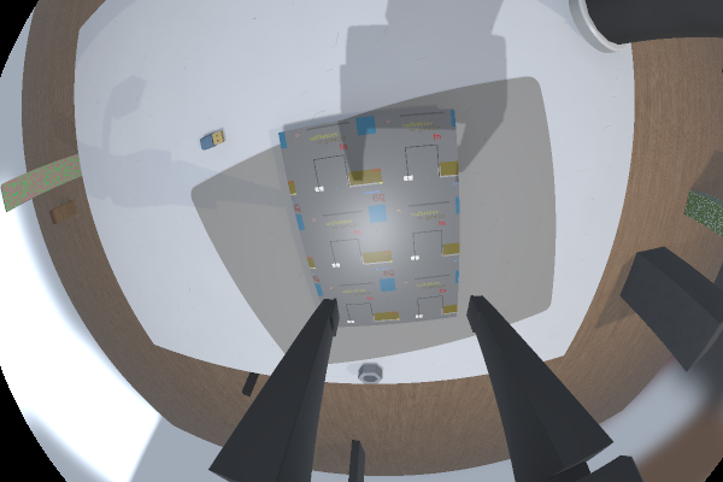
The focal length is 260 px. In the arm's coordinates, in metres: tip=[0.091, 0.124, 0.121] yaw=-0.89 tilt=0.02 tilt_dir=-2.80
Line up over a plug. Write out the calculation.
Plug: pixel (211, 140)
Going straight down, the gripper lands at: (397, 229)
Offset right in the image: about -0.190 m
Offset up in the image: about 0.097 m
Image right, in the arm's axes = (cos(yaw), sin(yaw)) = (cos(-0.89), sin(-0.89)) = (0.629, -0.777)
Image up, in the arm's axes = (-sin(yaw), cos(yaw)) = (0.777, 0.629)
Move = offset right * image right + offset up * image up = -0.190 * (0.629, -0.777) + 0.097 * (0.777, 0.629) = (-0.044, 0.209) m
Target = tip + move = (0.091, 0.124) + (-0.044, 0.209) = (0.047, 0.333) m
Distance to move = sqrt((-0.044)^2 + 0.209^2) = 0.214 m
Lined up before the move (within 0.02 m)? 0.214 >= 0.02, so no
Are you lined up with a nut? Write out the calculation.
Nut: pixel (370, 370)
Going straight down, the gripper lands at: (397, 229)
Offset right in the image: about -0.037 m
Offset up in the image: about -0.228 m
Image right, in the arm's axes = (cos(yaw), sin(yaw)) = (cos(-0.89), sin(-0.89)) = (0.629, -0.777)
Image up, in the arm's axes = (-sin(yaw), cos(yaw)) = (0.777, 0.629)
Move = offset right * image right + offset up * image up = -0.037 * (0.629, -0.777) + (-0.228) * (0.777, 0.629) = (-0.200, -0.115) m
Target = tip + move = (0.091, 0.124) + (-0.200, -0.115) = (-0.109, 0.009) m
Distance to move = sqrt((-0.200)^2 + (-0.115)^2) = 0.231 m
Lined up (within 0.02 m)? 0.231 >= 0.02, so no
